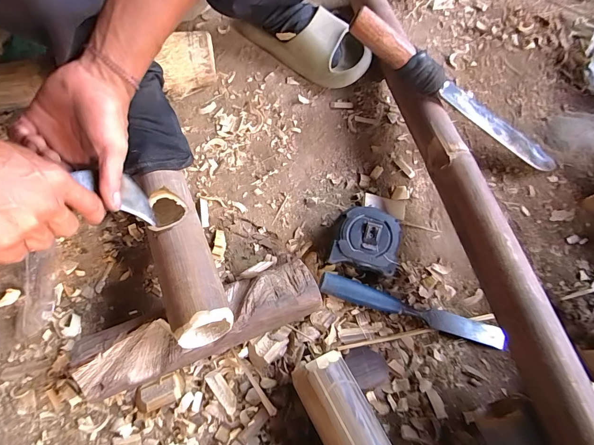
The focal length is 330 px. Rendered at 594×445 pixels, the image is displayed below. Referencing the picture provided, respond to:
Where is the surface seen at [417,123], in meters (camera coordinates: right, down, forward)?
(0.153, -0.126, 0.451)

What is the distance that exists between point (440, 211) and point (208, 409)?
15.36 inches

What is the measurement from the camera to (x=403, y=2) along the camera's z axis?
63.9 cm

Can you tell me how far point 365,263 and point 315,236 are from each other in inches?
2.96

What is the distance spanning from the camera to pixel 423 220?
0.470m

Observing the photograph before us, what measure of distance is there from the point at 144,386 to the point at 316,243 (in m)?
0.271

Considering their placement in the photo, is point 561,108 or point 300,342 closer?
point 300,342

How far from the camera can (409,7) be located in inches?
24.97

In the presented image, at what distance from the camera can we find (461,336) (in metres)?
0.411

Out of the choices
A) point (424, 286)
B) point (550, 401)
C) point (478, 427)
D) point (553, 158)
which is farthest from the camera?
point (553, 158)

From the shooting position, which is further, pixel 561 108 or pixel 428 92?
pixel 561 108

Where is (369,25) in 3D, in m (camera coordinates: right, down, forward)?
(0.082, -0.228, 0.409)

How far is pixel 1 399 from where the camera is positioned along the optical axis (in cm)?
33.5

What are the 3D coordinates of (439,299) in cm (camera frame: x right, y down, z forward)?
(17.8, 9.9, 43.2)

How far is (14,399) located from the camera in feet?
1.103

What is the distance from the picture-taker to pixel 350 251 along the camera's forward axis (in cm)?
41.2

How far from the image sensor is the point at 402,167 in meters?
0.499

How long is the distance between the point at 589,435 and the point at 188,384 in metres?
0.377

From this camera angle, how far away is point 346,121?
0.527 metres

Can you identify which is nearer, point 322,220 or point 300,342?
point 300,342

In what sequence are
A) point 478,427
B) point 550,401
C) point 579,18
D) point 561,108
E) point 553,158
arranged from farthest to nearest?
1. point 579,18
2. point 561,108
3. point 553,158
4. point 478,427
5. point 550,401

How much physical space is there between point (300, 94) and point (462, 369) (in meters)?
0.447

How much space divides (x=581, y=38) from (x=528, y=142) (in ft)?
0.866
